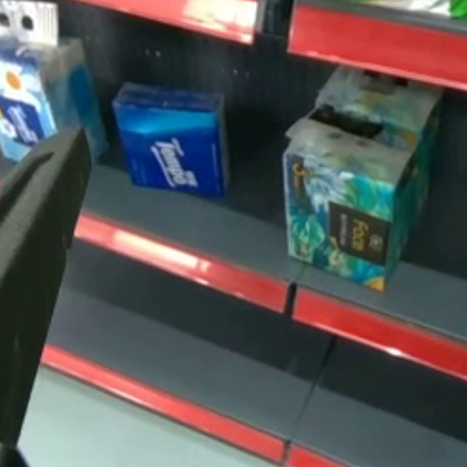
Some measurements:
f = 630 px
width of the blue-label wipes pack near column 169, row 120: 13.8 cm
